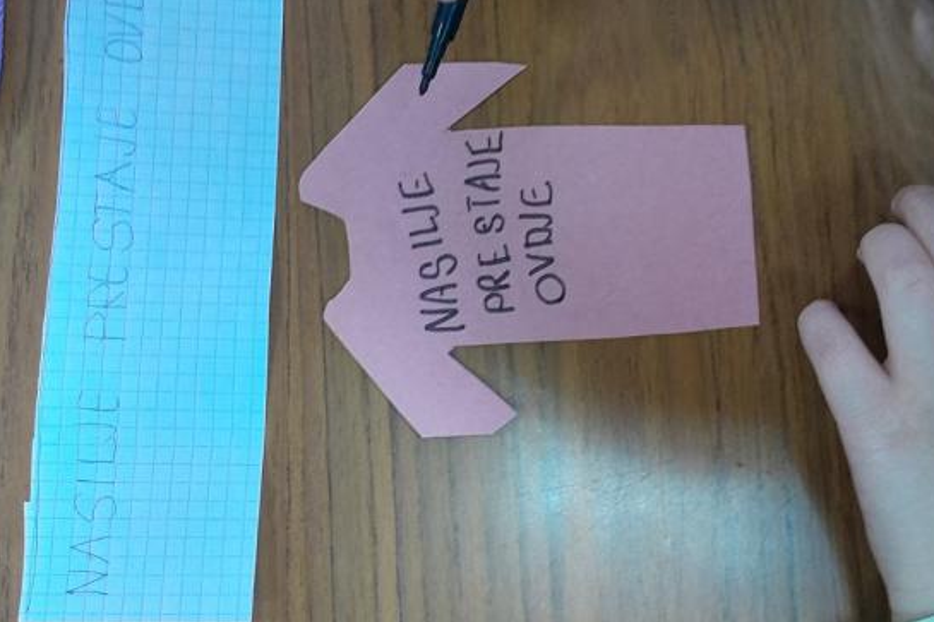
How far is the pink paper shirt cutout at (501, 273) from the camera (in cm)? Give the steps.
Endpoints: (299, 199), (752, 199)
True span ≈ 19.7 cm
Apparent span = 752 - 299 = 453 px
Focal length ≈ 1220 px
Depth = focal length · true span / apparent span = 1220 · 19.7 / 453 = 53.1 cm
